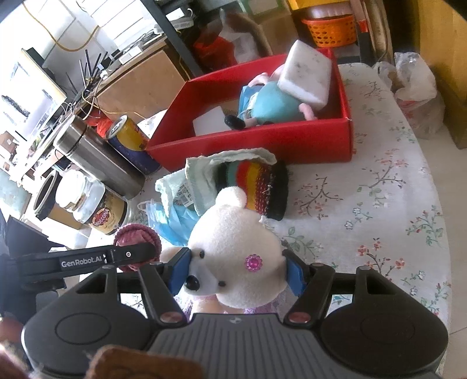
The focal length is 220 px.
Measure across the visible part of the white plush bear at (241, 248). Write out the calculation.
Real size ≈ 5.7 cm
Opposite edges: (188, 244), (282, 251)
Size in the image = √((282 − 188)² + (251 − 244)²) = 94 px
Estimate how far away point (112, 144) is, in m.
0.312
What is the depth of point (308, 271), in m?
0.095
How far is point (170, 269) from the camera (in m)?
0.095
